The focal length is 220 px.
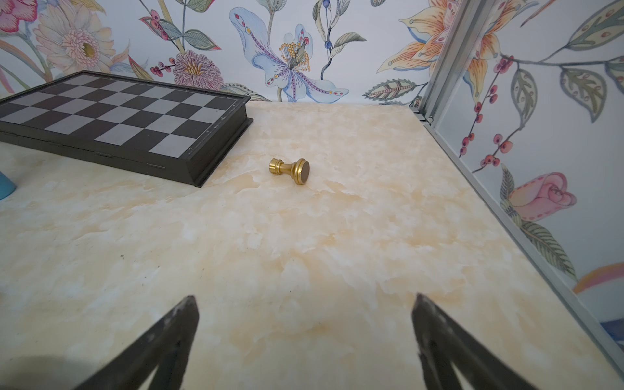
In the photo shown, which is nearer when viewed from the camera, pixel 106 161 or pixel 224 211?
pixel 224 211

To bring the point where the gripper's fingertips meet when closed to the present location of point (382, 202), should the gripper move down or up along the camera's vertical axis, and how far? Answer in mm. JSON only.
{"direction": "up", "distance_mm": 33}

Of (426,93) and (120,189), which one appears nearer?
(120,189)

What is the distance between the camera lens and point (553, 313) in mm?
181

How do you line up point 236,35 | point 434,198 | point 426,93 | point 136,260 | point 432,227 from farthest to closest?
point 426,93 > point 236,35 > point 434,198 > point 432,227 > point 136,260

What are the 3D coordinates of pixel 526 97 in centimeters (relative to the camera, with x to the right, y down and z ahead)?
(31.0, -11.6, 30.3)

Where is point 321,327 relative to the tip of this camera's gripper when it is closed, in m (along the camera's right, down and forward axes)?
(0.012, 0.049, 0.070)

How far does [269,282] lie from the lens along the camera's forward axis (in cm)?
18.8

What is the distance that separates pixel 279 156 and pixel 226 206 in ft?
0.34

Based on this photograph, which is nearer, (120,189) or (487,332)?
(487,332)

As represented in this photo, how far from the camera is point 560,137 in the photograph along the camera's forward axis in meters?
0.27

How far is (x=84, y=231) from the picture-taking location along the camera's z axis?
21.3cm

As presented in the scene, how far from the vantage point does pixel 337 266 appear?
201mm

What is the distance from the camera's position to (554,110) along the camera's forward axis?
0.27 m

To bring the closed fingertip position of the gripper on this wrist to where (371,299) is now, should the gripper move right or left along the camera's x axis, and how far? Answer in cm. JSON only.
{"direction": "right", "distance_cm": 5.5}

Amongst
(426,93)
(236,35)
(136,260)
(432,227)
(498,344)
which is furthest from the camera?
(426,93)

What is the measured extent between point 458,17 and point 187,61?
492mm

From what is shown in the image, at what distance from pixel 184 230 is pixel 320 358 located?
0.16m

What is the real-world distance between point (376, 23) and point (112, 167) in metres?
0.46

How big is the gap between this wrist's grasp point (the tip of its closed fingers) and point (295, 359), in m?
0.08

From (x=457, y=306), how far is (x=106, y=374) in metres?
0.22

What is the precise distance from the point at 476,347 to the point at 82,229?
30.8 cm

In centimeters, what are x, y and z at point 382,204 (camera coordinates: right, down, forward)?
(9.2, 1.9, 25.8)

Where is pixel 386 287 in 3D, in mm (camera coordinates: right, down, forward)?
(71, 81, 189)

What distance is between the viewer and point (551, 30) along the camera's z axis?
275mm

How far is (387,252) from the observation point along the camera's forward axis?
0.21 meters

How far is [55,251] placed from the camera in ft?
0.65
